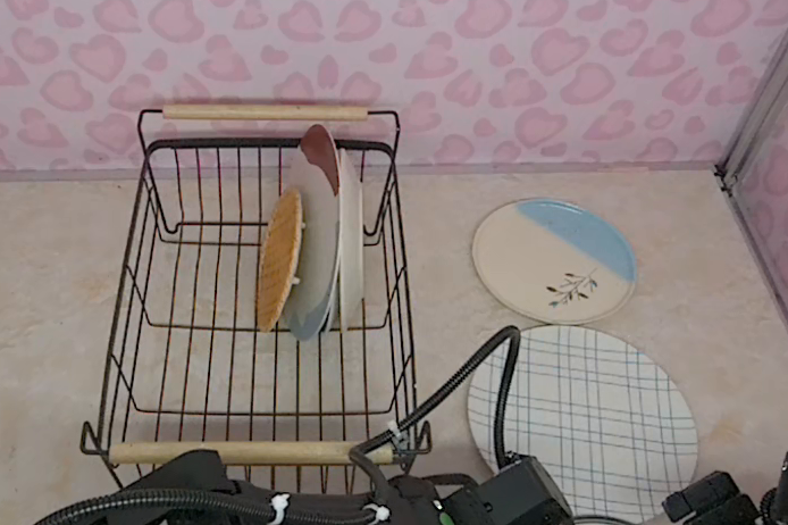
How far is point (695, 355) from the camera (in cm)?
103.8
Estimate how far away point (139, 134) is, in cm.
101.6
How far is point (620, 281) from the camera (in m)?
1.097
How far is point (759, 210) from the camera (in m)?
1.226
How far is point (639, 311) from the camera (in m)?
1.077
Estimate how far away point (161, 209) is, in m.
1.123
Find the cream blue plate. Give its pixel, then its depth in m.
(545, 260), 1.122 m
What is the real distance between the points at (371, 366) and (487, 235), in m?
0.263
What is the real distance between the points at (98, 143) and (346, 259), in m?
0.485
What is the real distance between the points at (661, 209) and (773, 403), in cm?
31.1
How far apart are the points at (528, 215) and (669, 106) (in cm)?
25.3
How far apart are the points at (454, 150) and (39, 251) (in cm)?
60.7
